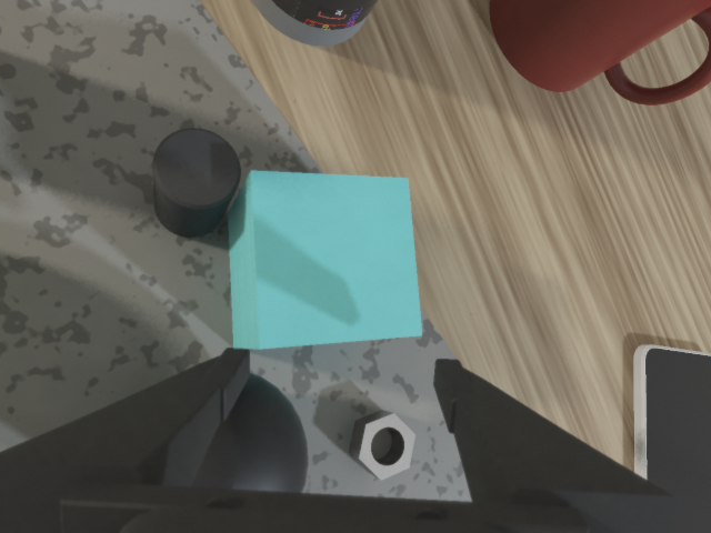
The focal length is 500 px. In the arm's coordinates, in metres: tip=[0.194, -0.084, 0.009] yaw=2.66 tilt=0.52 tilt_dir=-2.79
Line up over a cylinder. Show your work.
Cylinder: at (193, 181)
Spot straight below the gripper: (291, 361)
Error right in the picture ~ -0.053 m
Error up in the picture ~ 0.060 m
Picture right, in the arm's axes = (cos(yaw), sin(yaw)) = (cos(2.66), sin(2.66)) = (-0.886, 0.463)
Picture up, in the arm's axes = (-sin(yaw), cos(yaw)) = (-0.463, -0.886)
Move = error right * picture right + error up * picture up = -0.053 * (-0.886, 0.463) + 0.060 * (-0.463, -0.886) = (0.019, -0.078) m
Target = tip + move = (0.194, -0.084) + (0.019, -0.078) = (0.213, -0.162) m
Distance to move = sqrt(0.019**2 + (-0.078)**2) = 0.080 m
Lined up before the move (within 0.02 m)? 0.080 >= 0.02, so no
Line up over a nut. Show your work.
Nut: at (396, 451)
Spot straight below the gripper: (291, 361)
Error right in the picture ~ 0.052 m
Error up in the picture ~ -0.038 m
Picture right, in the arm's axes = (cos(yaw), sin(yaw)) = (cos(2.66), sin(2.66)) = (-0.886, 0.463)
Picture up, in the arm's axes = (-sin(yaw), cos(yaw)) = (-0.463, -0.886)
Move = error right * picture right + error up * picture up = 0.052 * (-0.886, 0.463) + (-0.038) * (-0.463, -0.886) = (-0.028, 0.058) m
Target = tip + move = (0.194, -0.084) + (-0.028, 0.058) = (0.166, -0.026) m
Distance to move = sqrt((-0.028)**2 + 0.058**2) = 0.064 m
Lined up before the move (within 0.02 m)? 0.064 >= 0.02, so no
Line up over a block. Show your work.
Block: at (321, 260)
Spot straight below the gripper: (291, 361)
Error right in the picture ~ -0.007 m, after correcting for the viewing angle (in raw pixels, the point is right of the landing spot)
Error up in the picture ~ 0.037 m
Picture right, in the arm's axes = (cos(yaw), sin(yaw)) = (cos(2.66), sin(2.66)) = (-0.886, 0.463)
Picture up, in the arm's axes = (-sin(yaw), cos(yaw)) = (-0.463, -0.886)
Move = error right * picture right + error up * picture up = -0.007 * (-0.886, 0.463) + 0.037 * (-0.463, -0.886) = (-0.011, -0.036) m
Target = tip + move = (0.194, -0.084) + (-0.011, -0.036) = (0.183, -0.120) m
Distance to move = sqrt((-0.011)**2 + (-0.036)**2) = 0.038 m
Lined up before the move (within 0.02 m)? 0.038 >= 0.02, so no
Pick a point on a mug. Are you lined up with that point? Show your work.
Mug: at (601, 40)
Spot straight below the gripper: (291, 361)
Error right in the picture ~ 0.143 m
Error up in the picture ~ 0.176 m
Picture right, in the arm's axes = (cos(yaw), sin(yaw)) = (cos(2.66), sin(2.66)) = (-0.886, 0.463)
Picture up, in the arm's axes = (-sin(yaw), cos(yaw)) = (-0.463, -0.886)
Move = error right * picture right + error up * picture up = 0.143 * (-0.886, 0.463) + 0.176 * (-0.463, -0.886) = (-0.208, -0.090) m
Target = tip + move = (0.194, -0.084) + (-0.208, -0.090) = (-0.014, -0.174) m
Distance to move = sqrt((-0.208)**2 + (-0.090)**2) = 0.227 m
Lined up (within 0.02 m)? 0.227 >= 0.02, so no
